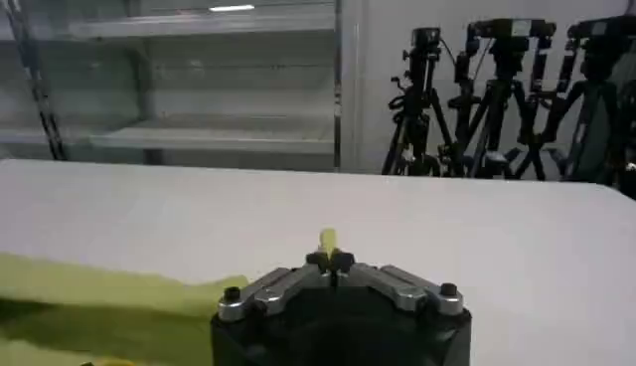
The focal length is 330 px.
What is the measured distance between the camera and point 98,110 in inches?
48.51

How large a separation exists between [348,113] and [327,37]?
12.03 inches

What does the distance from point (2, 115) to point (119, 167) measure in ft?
4.847

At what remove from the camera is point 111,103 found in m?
1.290

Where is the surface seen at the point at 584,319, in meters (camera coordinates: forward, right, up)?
(0.271, 0.219, -0.108)

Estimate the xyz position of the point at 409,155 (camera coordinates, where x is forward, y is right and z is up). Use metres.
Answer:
(1.063, 0.284, 0.109)

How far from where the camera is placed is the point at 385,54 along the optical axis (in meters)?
1.405

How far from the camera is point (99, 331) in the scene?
0.863ft

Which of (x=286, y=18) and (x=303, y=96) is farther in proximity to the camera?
(x=303, y=96)

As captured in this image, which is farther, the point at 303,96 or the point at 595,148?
the point at 303,96

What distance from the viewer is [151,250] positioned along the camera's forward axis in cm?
37.7

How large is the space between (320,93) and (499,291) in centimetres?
116.9

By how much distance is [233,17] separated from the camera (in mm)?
941

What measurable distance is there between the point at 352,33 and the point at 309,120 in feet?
1.339

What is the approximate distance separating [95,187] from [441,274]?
1.843ft

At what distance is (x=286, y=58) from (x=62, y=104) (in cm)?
80.5

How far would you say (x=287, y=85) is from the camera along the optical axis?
1366mm

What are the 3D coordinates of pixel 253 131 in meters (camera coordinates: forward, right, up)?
(1.198, -0.248, 0.209)

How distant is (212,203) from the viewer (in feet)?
1.605

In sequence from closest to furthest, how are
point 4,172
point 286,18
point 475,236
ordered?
point 475,236 < point 4,172 < point 286,18

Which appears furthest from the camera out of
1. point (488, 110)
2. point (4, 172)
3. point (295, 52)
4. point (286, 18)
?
point (295, 52)

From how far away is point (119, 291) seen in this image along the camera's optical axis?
30.1cm
